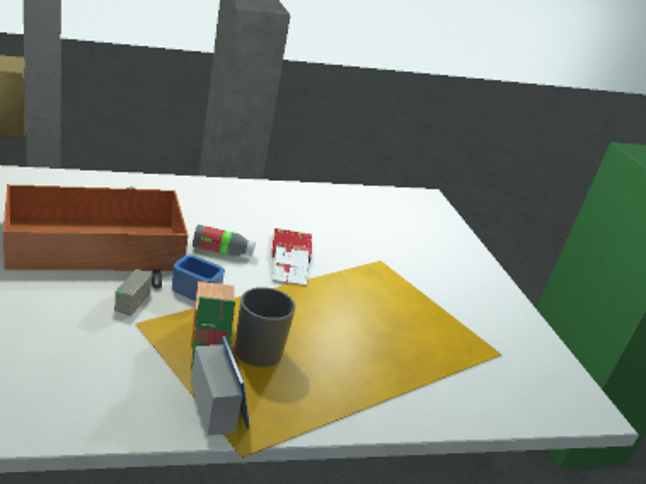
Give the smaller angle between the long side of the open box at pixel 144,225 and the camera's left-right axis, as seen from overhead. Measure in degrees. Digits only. 17
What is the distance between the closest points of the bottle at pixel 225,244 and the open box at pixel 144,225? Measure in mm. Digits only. 24
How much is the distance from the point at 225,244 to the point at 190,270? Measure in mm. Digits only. 107
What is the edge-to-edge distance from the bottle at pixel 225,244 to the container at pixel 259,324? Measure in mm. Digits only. 230
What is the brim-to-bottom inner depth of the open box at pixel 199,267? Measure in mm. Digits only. 41
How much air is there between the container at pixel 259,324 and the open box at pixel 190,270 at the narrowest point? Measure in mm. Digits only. 104
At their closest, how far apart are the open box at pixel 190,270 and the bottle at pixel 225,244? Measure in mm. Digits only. 88
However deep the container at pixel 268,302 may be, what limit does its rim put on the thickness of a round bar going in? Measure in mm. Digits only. 78
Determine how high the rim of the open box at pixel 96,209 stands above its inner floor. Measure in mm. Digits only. 73
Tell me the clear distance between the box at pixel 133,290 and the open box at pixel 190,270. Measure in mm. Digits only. 40
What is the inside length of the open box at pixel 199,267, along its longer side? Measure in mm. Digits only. 66
